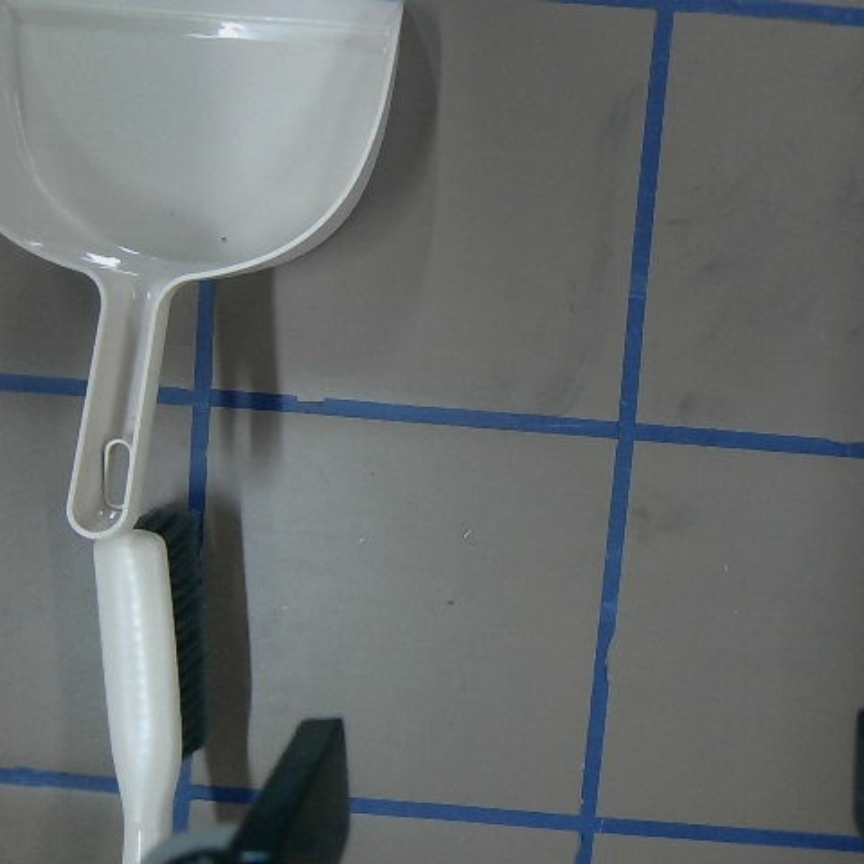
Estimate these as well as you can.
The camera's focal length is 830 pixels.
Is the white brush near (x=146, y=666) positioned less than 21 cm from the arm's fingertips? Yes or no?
No.
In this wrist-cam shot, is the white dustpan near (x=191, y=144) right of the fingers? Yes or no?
No.
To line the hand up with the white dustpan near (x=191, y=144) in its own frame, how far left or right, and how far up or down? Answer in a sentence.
In the gripper's frame, pointing the fingers straight at the white dustpan near (x=191, y=144) calls for a shift of 20.7 cm left and 19.1 cm up.
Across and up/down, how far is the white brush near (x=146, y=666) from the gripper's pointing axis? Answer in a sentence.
Aligning the claw with the white brush near (x=146, y=666) in the tool frame takes 21.8 cm left and 9.0 cm down.
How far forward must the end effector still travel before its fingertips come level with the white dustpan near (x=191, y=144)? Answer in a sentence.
Along the tool axis, the white dustpan near (x=191, y=144) sits beyond the tool tip by 32.7 cm.
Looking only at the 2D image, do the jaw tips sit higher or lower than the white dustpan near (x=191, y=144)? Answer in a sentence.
In the 2D image, the jaw tips appear lower than the white dustpan near (x=191, y=144).
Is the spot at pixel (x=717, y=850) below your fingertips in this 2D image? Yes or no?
Yes.
